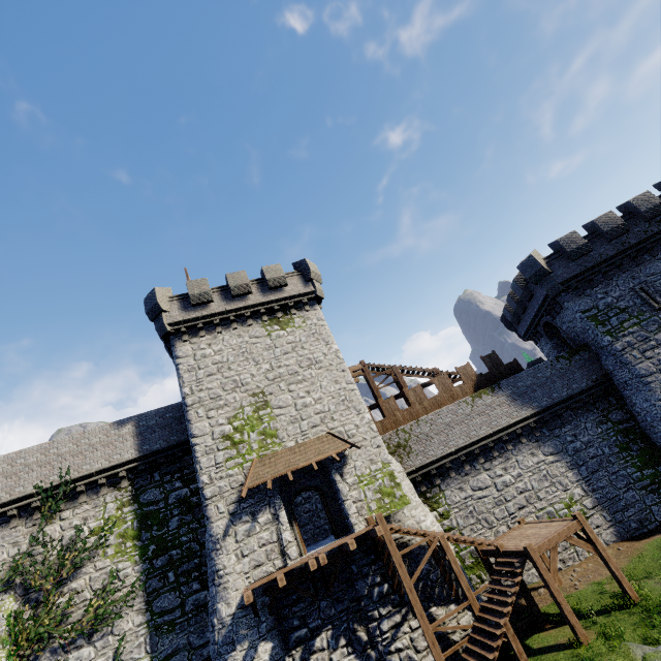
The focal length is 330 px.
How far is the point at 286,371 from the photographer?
798 inches

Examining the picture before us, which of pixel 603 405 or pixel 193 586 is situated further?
pixel 603 405

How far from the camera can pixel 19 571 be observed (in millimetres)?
15562

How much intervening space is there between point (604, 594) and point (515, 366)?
41.2ft

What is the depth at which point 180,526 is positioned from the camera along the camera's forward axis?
17.7 meters

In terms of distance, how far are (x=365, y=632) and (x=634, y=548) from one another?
14.5 meters

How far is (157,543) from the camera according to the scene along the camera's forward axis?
56.4ft

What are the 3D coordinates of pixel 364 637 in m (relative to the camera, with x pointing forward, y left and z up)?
(14.16, -1.44, -13.17)

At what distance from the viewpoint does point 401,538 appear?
1638cm

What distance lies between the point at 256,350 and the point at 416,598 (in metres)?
14.6

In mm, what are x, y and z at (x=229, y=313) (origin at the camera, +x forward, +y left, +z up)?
(21469, 6541, 1107)

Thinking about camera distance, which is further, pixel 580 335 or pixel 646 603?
pixel 580 335

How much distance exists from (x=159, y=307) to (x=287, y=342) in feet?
26.7

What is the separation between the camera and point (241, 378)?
19578mm

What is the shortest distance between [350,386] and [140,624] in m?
15.2

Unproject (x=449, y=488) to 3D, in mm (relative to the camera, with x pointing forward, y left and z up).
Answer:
(19891, -7179, -9479)

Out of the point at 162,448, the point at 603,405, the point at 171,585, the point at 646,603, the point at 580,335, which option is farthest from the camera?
the point at 580,335

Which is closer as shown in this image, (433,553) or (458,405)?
(433,553)

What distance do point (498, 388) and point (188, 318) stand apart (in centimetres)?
2049

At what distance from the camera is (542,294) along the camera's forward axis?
2373 centimetres

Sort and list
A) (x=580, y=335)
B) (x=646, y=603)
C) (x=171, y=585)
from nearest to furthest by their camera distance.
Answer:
(x=646, y=603)
(x=171, y=585)
(x=580, y=335)

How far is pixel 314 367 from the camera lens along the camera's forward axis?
814 inches

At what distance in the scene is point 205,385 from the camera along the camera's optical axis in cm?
1902
